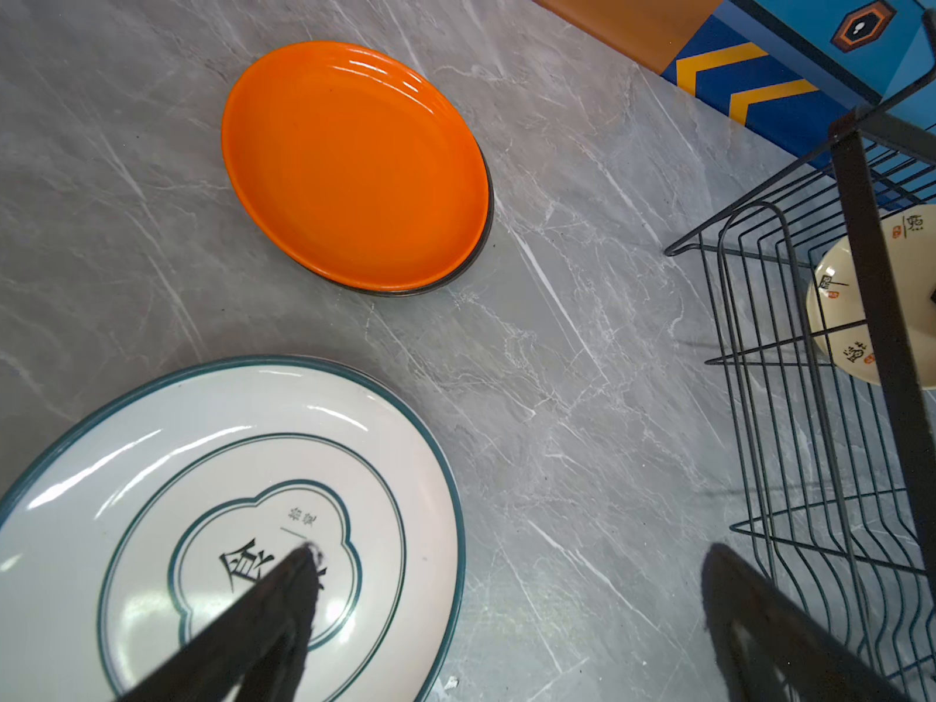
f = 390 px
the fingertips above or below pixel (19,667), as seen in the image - above
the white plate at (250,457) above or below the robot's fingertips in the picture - above
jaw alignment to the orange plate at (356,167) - 9.7 cm left / 6.9 cm up
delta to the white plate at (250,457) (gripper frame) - 12.0 cm left / 3.9 cm down / 8.3 cm forward
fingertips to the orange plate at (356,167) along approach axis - 21.5 cm
